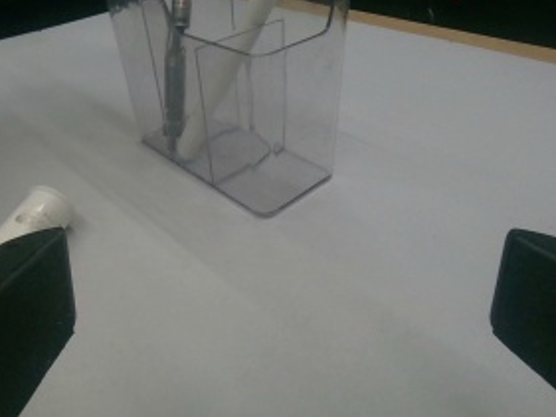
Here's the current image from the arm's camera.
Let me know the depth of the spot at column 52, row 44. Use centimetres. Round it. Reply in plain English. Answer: Seen from the camera, the spot at column 52, row 44 lies at a depth of 46cm.
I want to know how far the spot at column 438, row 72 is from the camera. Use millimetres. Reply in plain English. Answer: The spot at column 438, row 72 lies at roughly 380mm from the camera.
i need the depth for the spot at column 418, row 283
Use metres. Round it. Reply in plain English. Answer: Relative to the camera, the spot at column 418, row 283 sits at a depth of 0.20m.
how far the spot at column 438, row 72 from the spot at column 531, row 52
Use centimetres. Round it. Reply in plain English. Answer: The spot at column 531, row 52 lies at a distance from the spot at column 438, row 72 of about 15cm.
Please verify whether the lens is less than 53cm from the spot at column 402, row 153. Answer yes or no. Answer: Yes.
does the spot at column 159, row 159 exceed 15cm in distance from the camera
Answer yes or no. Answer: Yes.
